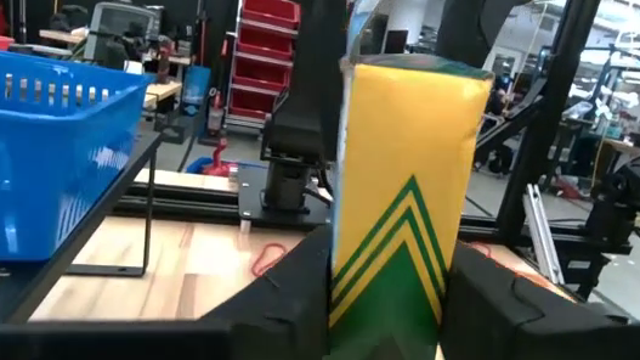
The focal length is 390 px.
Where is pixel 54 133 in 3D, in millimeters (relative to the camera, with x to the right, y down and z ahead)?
(-82, -15, 126)

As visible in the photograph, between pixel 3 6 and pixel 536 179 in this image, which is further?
pixel 3 6

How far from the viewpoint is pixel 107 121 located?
6.61 inches

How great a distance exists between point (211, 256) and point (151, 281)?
75 mm

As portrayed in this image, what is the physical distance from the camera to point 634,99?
13.414 feet

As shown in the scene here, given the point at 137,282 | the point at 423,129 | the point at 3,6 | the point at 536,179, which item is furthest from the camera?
the point at 3,6

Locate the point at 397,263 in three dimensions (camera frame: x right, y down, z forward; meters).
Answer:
(0.015, 0.016, 0.076)

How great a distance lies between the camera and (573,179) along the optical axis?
4128mm

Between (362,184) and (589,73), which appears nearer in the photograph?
(362,184)

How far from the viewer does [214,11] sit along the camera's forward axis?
12.681 ft

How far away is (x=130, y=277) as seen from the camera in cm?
37.6

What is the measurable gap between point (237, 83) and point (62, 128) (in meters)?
3.93

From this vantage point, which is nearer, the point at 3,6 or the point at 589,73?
the point at 3,6

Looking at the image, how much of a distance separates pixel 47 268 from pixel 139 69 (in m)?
1.89

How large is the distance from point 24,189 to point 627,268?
12.042 feet

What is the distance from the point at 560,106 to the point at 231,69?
3.59 metres

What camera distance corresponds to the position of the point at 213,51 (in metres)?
3.96

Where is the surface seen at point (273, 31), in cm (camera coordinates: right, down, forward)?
(-44.1, -144.2, 382.9)

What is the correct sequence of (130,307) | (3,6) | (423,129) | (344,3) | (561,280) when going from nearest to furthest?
(423,129)
(344,3)
(130,307)
(561,280)
(3,6)

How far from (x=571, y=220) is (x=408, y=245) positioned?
83.5cm

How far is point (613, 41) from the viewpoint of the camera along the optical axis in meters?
4.14

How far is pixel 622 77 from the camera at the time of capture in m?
4.08

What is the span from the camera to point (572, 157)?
4135 millimetres
